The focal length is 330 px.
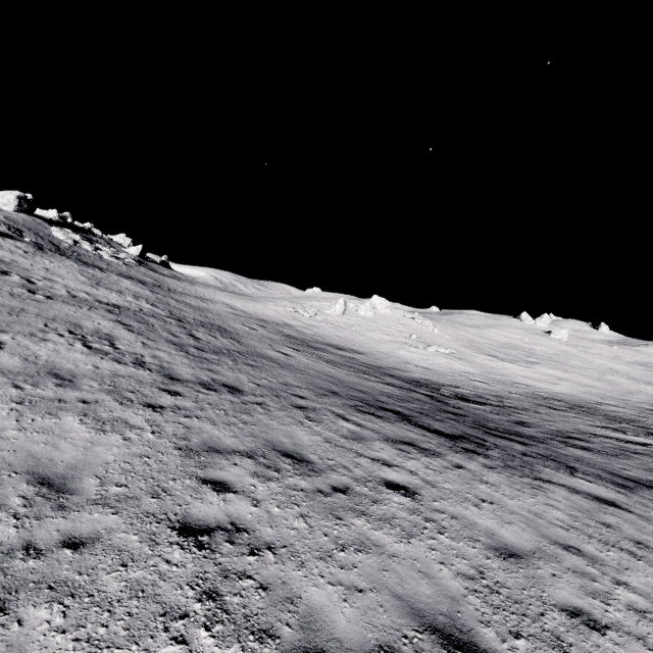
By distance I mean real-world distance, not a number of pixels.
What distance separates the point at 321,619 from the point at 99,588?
245cm

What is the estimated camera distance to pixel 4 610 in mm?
3068

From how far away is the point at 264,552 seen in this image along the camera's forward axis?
4457 millimetres

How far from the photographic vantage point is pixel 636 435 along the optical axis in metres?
18.9

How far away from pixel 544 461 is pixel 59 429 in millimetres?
13690

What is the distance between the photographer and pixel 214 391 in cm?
977

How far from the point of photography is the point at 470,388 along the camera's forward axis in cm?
2423

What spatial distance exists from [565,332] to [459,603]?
8164 centimetres

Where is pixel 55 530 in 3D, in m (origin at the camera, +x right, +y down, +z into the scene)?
(-3.33, 2.50, 4.01)

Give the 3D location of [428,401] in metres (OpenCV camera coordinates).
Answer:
(5.11, 3.78, 16.44)

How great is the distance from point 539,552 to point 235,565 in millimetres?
5507

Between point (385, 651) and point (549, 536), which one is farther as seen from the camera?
point (549, 536)

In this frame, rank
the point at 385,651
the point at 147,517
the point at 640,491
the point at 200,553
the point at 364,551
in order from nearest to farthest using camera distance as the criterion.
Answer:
1. the point at 385,651
2. the point at 200,553
3. the point at 147,517
4. the point at 364,551
5. the point at 640,491

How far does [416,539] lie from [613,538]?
16.9 ft

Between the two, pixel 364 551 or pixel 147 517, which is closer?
pixel 147 517

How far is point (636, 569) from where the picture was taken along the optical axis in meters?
6.20

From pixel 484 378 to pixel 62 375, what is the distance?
30607 mm

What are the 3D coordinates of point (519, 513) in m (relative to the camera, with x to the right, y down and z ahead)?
(4.26, 4.12, 7.19)

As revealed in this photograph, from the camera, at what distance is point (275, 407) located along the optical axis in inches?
383

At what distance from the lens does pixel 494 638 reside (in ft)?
13.3

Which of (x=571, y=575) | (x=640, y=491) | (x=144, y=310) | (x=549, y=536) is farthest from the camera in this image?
(x=144, y=310)

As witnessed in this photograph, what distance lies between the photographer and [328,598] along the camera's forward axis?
4.02 m

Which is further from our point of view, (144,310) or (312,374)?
(144,310)
